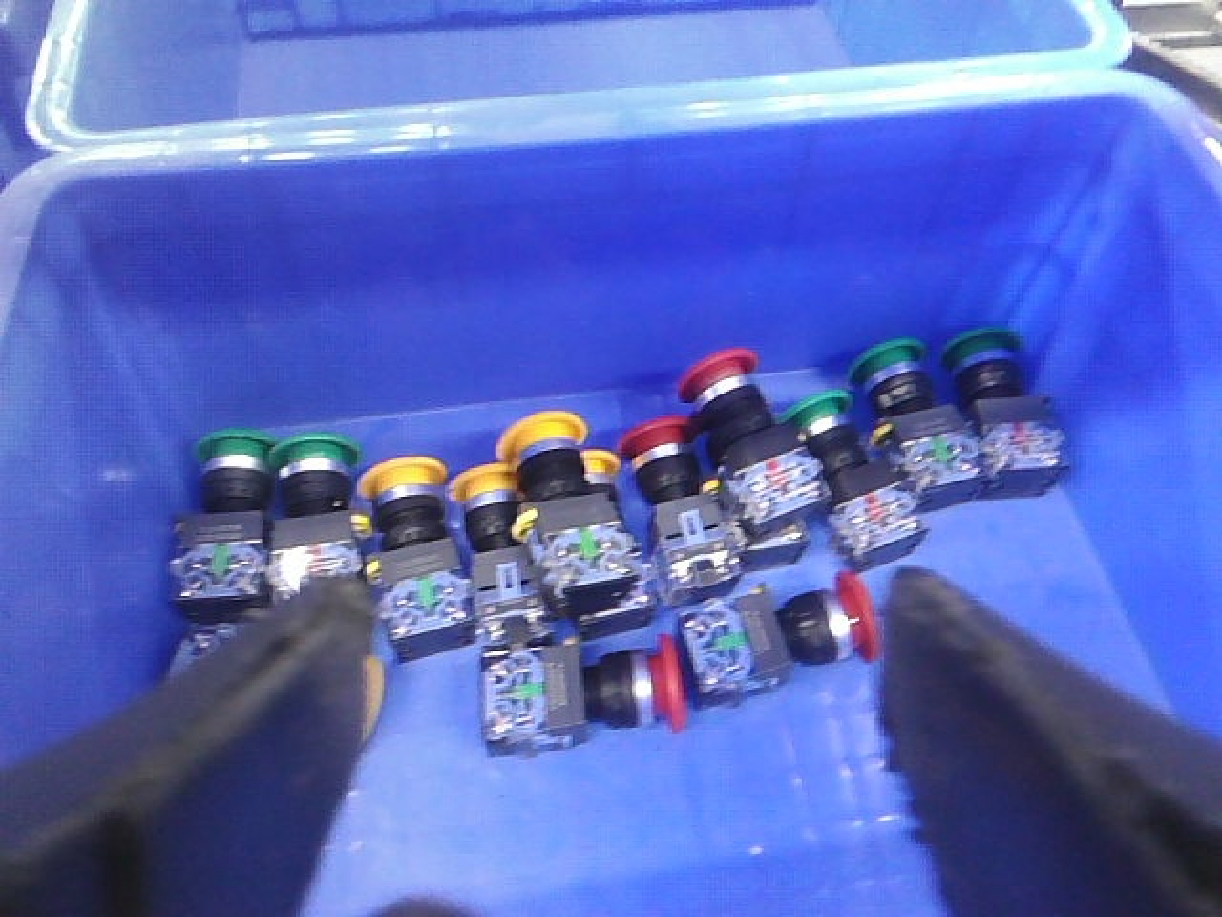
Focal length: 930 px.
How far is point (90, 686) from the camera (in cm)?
30.9
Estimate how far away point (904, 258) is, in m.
0.419
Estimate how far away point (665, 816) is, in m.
0.361
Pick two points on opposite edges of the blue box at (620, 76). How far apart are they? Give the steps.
Real span ≈ 35.4 cm
Edge pixels: (37, 76), (978, 76)
Span in the image = 978 − 37 = 941 px
